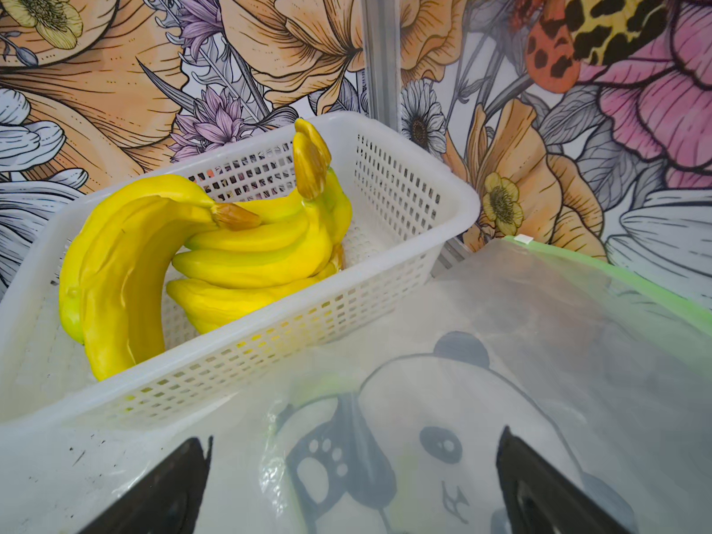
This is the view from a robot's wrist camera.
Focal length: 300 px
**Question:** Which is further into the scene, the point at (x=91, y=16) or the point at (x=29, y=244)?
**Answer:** point at (x=29, y=244)

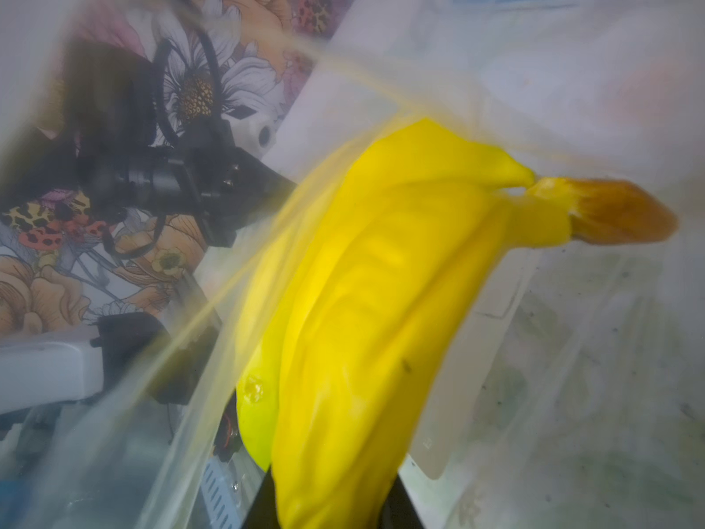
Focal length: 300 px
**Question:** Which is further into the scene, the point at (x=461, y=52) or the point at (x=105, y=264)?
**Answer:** point at (x=105, y=264)

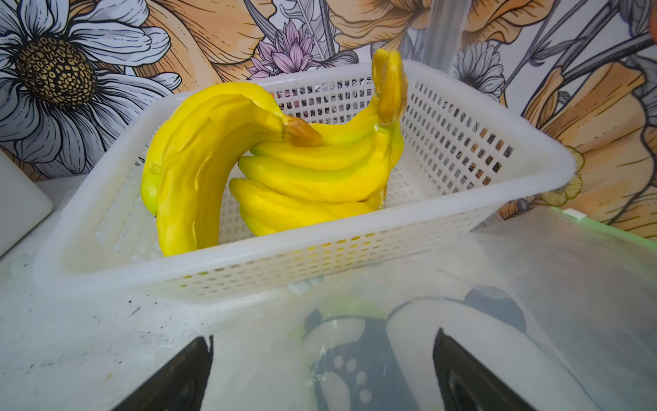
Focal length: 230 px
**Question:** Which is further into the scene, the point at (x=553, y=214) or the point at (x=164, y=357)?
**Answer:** point at (x=553, y=214)

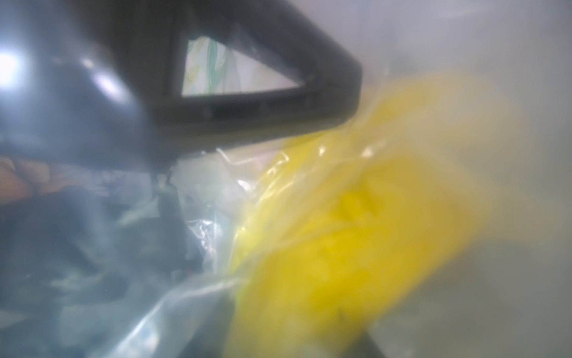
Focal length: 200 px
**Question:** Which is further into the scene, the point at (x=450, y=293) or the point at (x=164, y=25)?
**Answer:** point at (x=450, y=293)

